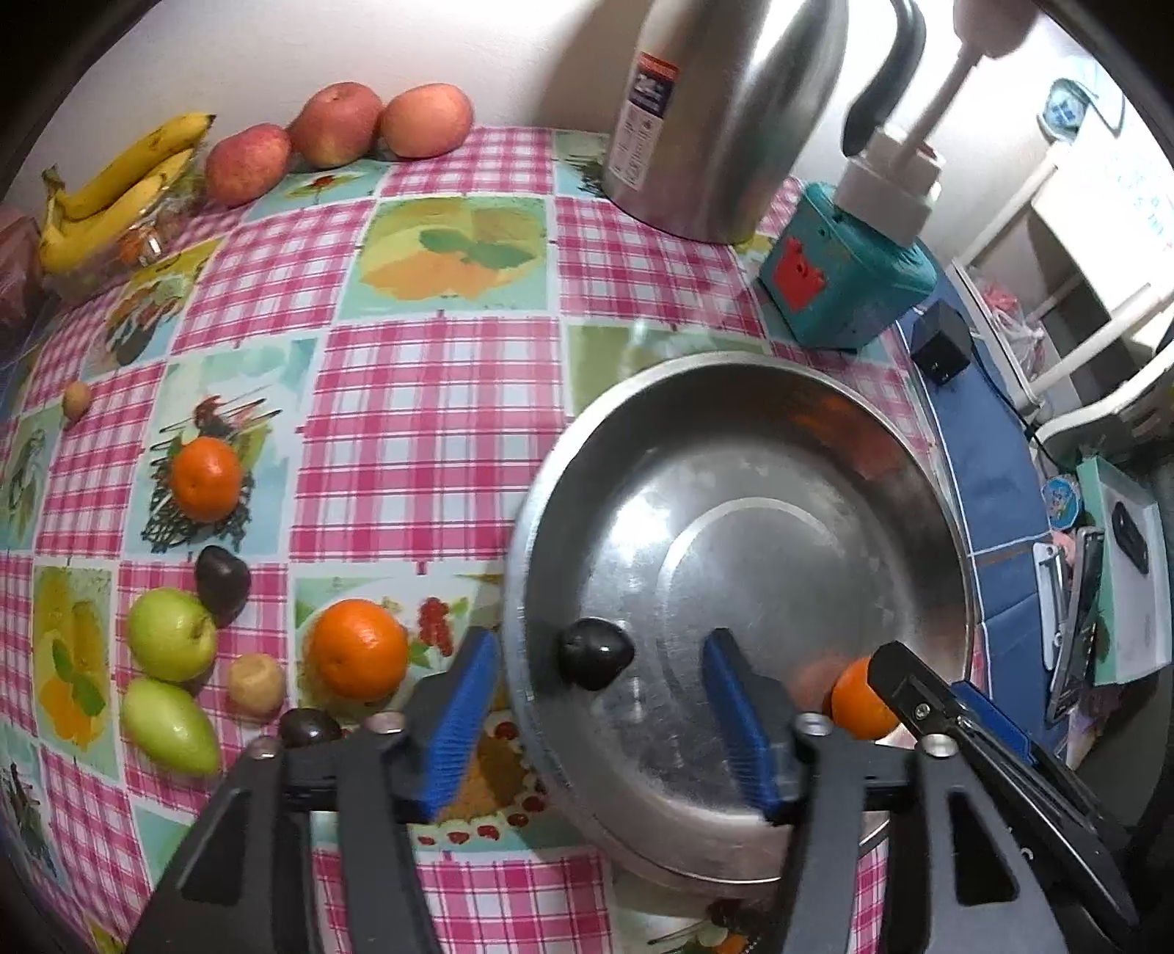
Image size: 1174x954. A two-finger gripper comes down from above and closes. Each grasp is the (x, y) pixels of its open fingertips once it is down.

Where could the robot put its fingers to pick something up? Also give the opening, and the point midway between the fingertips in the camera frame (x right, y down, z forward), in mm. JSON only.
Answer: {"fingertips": [[368, 575], [373, 727]], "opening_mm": 59, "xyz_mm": [-85, 51, 149]}

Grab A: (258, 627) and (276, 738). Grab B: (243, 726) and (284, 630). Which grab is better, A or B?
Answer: B

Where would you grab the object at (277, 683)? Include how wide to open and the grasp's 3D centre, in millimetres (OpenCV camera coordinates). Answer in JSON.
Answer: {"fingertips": [[252, 722], [274, 636]], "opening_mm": 40, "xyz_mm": [-135, 66, 137]}

